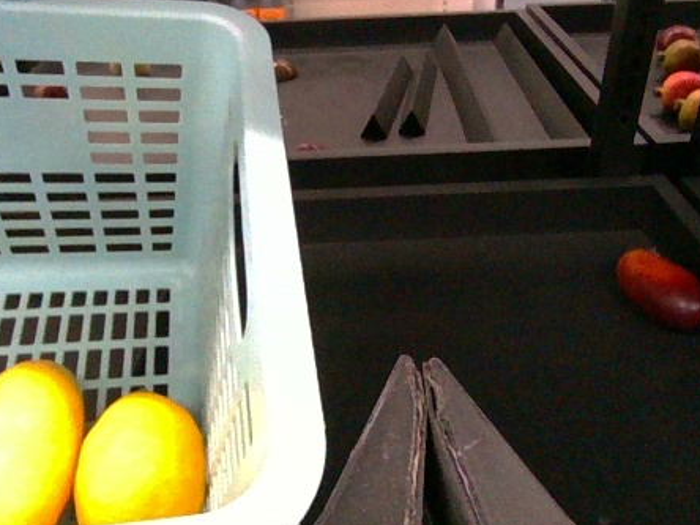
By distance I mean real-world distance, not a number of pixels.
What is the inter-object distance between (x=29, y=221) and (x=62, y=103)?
97 mm

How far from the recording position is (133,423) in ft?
1.04

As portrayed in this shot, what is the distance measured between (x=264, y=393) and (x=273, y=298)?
0.04 m

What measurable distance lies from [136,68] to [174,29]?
0.03 meters

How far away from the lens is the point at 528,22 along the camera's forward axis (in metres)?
1.36

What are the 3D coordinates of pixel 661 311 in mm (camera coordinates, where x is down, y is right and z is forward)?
(53, 338, 671)

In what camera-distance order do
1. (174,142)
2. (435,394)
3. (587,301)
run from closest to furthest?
(435,394)
(174,142)
(587,301)

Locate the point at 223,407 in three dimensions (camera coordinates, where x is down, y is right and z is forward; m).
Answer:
(0.069, -0.060, 0.304)

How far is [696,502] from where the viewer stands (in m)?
0.52

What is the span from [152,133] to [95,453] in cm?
18.0

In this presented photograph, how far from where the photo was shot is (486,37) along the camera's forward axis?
58.47 inches

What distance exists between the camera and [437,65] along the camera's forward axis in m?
1.36

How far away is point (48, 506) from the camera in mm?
306

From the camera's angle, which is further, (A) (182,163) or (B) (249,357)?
(A) (182,163)

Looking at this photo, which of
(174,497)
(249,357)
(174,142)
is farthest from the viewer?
(174,142)

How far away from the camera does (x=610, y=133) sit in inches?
31.94

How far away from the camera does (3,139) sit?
357 millimetres

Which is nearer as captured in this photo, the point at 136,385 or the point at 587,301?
the point at 136,385

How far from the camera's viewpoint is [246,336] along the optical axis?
24.6 centimetres

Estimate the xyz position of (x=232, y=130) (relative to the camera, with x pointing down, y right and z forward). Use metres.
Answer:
(-0.068, -0.060, 0.321)

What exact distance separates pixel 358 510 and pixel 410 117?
41.21 inches

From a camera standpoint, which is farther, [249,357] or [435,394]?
[249,357]

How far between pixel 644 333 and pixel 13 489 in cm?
61.2
